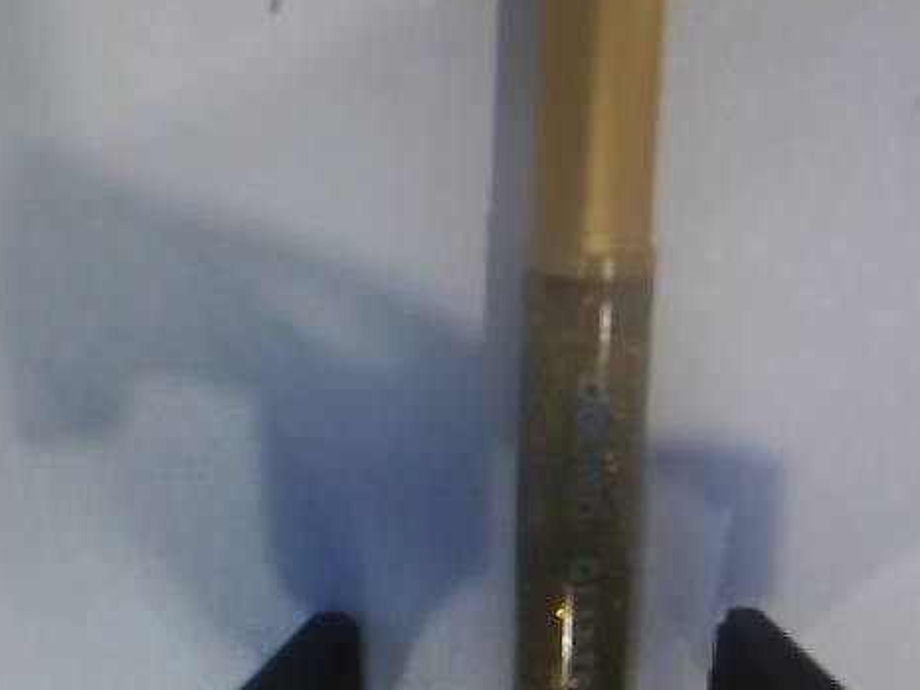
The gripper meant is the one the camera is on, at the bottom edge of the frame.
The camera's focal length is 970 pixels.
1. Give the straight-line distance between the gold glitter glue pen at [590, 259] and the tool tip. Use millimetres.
Around 54mm to the gold glitter glue pen at [590, 259].
